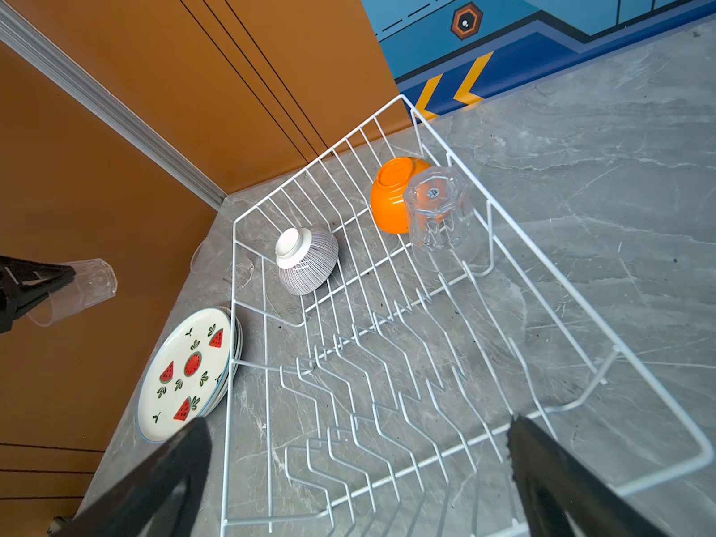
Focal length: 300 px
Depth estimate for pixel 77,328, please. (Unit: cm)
61.5

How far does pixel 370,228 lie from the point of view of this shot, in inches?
19.8

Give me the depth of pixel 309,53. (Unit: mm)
529

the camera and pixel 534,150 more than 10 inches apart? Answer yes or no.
Yes

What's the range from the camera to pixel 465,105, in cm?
55.7

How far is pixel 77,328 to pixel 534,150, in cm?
87.9

